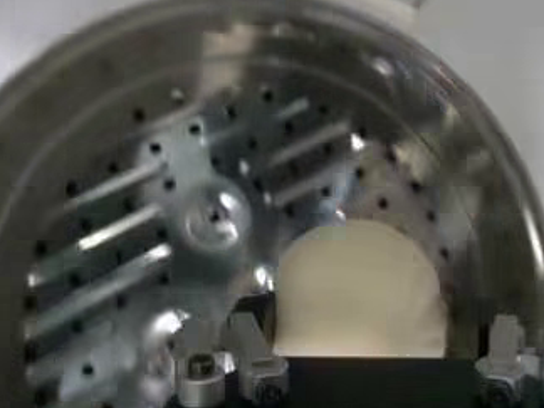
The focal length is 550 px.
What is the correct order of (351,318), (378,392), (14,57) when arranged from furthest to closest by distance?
(14,57), (351,318), (378,392)

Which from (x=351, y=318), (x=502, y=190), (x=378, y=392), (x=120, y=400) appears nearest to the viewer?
(x=378, y=392)

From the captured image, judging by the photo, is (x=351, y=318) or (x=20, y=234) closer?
(x=351, y=318)

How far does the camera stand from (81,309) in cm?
31.2

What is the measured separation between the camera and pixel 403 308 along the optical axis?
0.738ft

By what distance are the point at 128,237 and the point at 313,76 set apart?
0.145 m

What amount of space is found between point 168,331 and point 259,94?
147mm

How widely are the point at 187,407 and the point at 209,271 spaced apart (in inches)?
6.76

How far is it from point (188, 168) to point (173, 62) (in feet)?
0.205

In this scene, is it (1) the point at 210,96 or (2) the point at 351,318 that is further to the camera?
(1) the point at 210,96

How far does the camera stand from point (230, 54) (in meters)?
0.322

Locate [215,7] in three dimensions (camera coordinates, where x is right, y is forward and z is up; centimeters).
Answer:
(-2.7, 27.3, 9.8)

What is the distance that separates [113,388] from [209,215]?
4.09 inches

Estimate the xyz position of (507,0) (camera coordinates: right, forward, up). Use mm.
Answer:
(247, 539, 212)

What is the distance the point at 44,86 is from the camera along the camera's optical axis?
26.3 centimetres

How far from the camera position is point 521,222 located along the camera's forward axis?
0.273 metres

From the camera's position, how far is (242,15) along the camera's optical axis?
278 mm

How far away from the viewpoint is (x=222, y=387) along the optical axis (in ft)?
0.493

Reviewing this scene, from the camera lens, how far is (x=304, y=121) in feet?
1.110

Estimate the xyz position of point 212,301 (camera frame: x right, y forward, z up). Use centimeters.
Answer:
(-3.2, 31.8, -5.4)

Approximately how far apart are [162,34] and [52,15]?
0.254 m

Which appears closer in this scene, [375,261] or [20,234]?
[375,261]

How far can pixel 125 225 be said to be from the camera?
0.321m
